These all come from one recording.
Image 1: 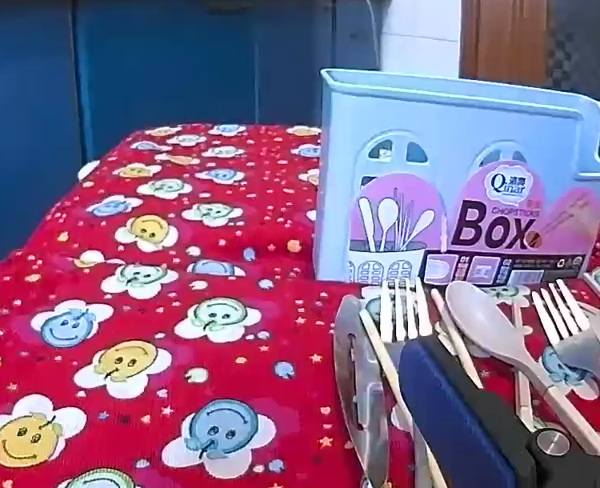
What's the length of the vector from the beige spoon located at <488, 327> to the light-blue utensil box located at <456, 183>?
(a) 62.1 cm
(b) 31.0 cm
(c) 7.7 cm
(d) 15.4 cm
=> c
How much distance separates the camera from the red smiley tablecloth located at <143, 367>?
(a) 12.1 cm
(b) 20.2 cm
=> b
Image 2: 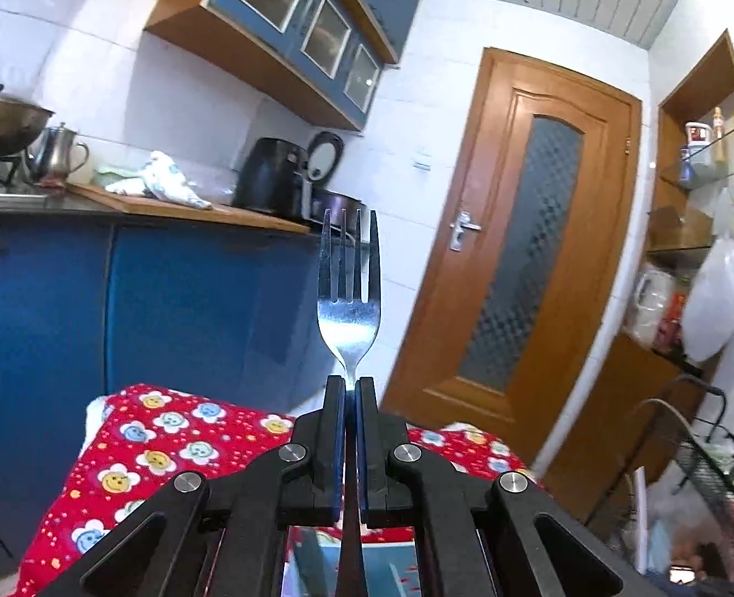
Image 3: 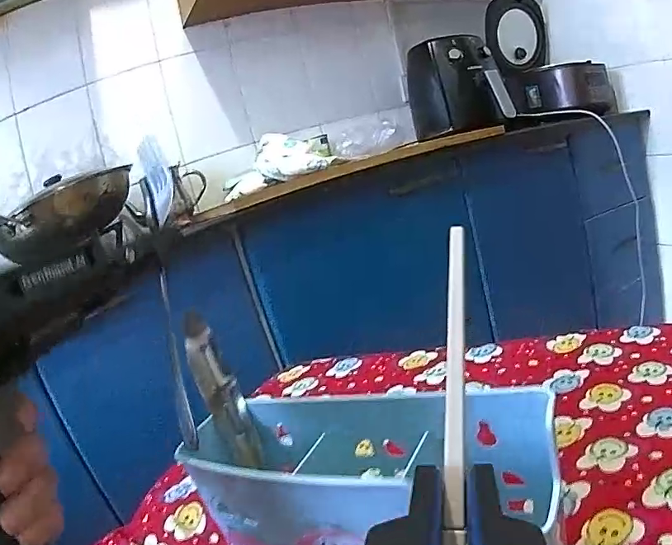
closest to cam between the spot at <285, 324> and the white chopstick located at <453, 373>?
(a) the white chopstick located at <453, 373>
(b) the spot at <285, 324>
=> a
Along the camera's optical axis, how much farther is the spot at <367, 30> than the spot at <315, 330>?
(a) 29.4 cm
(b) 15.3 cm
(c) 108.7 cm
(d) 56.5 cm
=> d
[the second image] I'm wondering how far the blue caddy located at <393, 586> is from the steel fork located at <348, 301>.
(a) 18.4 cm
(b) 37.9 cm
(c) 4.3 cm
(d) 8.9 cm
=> a
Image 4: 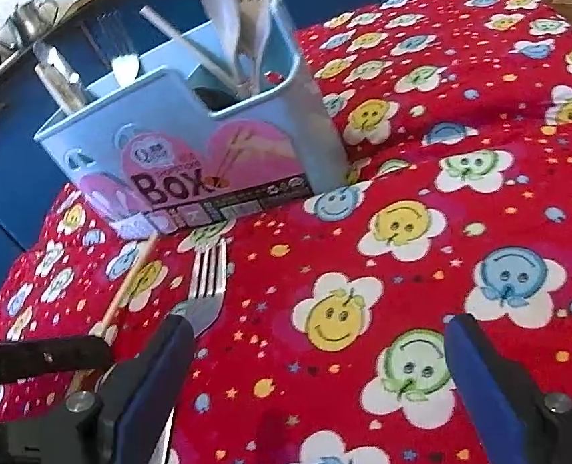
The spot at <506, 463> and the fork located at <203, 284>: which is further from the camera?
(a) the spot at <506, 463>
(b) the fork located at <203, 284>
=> b
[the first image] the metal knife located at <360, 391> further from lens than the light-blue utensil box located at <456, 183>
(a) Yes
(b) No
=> b
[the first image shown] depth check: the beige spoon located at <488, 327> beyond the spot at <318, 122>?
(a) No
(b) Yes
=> a
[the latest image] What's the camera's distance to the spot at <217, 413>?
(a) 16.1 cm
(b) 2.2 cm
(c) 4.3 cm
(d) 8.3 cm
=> a
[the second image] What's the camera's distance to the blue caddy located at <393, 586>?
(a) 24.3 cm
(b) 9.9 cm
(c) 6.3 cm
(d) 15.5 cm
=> d
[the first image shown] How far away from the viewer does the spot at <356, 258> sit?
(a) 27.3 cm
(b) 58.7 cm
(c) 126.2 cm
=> a
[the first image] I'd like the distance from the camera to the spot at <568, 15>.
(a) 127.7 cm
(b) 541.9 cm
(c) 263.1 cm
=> a
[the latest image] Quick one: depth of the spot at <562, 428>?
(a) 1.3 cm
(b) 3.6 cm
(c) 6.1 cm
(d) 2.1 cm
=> c
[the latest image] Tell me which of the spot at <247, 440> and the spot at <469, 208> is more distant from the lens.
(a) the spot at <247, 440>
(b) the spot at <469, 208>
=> b
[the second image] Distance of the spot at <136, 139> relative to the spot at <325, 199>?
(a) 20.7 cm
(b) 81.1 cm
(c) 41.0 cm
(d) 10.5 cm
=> b
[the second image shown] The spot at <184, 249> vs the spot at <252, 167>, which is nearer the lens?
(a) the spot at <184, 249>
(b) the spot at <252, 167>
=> a
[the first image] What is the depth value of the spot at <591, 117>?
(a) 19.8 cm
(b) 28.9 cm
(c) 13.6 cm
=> b
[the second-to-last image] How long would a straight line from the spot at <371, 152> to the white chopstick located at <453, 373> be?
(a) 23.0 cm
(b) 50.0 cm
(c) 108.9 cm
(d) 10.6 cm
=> c
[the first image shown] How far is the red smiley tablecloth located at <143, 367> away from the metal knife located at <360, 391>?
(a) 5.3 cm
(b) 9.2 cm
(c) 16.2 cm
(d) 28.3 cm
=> b
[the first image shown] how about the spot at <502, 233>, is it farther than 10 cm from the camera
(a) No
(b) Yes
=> b
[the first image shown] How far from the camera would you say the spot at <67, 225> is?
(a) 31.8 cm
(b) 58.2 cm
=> a
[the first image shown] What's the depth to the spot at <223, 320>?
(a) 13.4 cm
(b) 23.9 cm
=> b
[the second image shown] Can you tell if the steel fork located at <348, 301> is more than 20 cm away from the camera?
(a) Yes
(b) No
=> b
